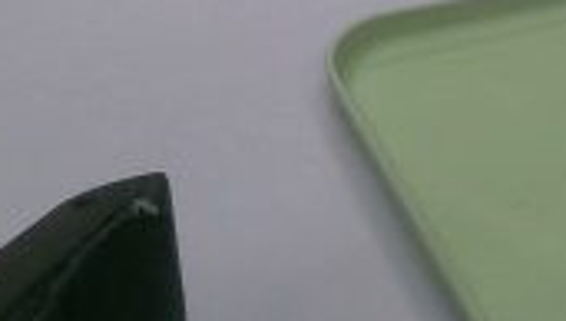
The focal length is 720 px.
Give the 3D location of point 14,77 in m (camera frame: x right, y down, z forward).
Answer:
(-0.096, -0.031, 0.293)

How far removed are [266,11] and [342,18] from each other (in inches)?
1.30

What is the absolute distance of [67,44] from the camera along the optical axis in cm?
30.6

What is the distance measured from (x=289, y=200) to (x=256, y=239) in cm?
1.8

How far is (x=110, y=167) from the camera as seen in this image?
251 mm

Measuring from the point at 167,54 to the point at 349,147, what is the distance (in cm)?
9.1

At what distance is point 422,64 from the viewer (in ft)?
0.890

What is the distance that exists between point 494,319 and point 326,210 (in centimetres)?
6.4

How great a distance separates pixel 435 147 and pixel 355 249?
49 mm

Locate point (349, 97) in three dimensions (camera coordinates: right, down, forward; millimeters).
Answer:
(23, -21, 243)

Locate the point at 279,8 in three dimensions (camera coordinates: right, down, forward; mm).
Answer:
(0, -65, 316)

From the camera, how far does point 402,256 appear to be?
0.210 metres

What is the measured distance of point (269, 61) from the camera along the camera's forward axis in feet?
0.945

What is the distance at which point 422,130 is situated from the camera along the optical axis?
0.244 metres

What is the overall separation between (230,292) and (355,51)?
11.1 cm

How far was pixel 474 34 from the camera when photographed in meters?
0.283

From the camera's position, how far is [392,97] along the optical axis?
0.848 ft

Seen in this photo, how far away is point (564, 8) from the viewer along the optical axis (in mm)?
293
